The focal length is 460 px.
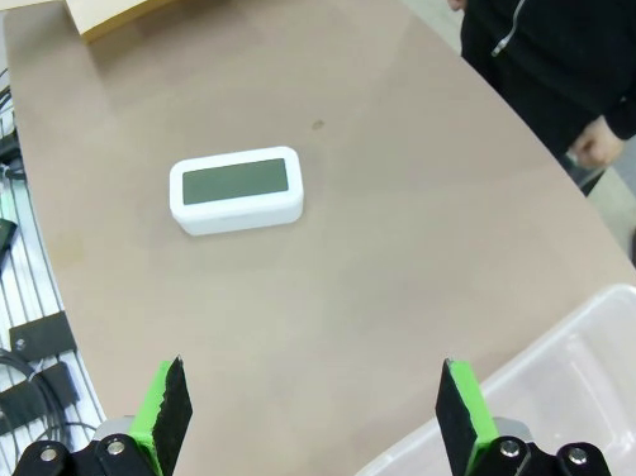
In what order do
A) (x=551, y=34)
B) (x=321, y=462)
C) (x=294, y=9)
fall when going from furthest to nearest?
1. (x=294, y=9)
2. (x=551, y=34)
3. (x=321, y=462)

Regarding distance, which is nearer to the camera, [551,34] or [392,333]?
[392,333]

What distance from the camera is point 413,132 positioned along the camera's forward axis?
1.562ft

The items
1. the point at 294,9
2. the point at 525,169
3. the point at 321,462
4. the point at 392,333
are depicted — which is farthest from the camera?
the point at 294,9

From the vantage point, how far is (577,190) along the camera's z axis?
43.8 cm

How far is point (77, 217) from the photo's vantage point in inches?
18.00

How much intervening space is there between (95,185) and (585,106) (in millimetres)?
621

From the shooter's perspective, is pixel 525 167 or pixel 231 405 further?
pixel 525 167

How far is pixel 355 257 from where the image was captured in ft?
1.387

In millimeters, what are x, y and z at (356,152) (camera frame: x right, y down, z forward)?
(40, -88, 469)

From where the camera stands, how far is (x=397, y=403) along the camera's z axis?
0.367 metres

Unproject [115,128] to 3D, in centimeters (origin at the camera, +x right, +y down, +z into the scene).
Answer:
(-23.9, -13.2, 50.4)

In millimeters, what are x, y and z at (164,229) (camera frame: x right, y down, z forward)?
(-154, -9, 445)

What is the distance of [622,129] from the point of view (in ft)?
1.734

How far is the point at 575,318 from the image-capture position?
0.340 metres

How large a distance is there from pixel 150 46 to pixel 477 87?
16.65 inches

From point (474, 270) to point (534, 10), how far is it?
0.352m

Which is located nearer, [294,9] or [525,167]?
[525,167]

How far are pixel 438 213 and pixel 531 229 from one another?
0.096m

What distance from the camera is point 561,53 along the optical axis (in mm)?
499

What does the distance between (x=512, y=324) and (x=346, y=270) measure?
0.526ft

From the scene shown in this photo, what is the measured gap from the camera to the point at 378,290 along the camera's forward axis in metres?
0.408

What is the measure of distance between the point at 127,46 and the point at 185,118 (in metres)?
0.181
